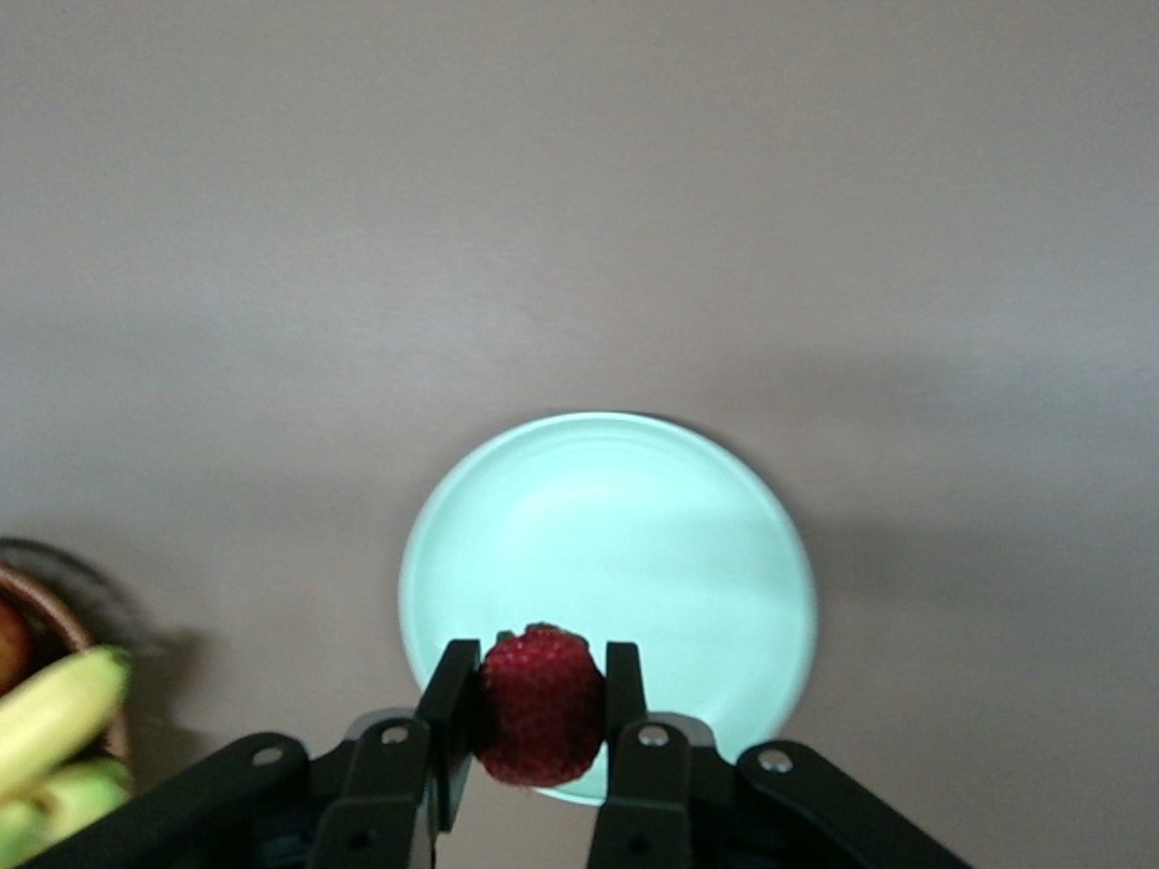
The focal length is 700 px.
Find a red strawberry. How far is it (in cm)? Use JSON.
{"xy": [540, 703], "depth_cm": 13.8}
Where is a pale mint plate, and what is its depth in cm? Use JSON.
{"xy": [616, 545], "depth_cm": 35.7}
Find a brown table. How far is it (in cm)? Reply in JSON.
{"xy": [580, 218], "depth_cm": 34.6}
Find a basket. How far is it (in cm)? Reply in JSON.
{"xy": [55, 618], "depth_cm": 36.6}
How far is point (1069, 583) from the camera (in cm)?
33.8
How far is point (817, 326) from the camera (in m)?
0.34
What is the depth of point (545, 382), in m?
0.36
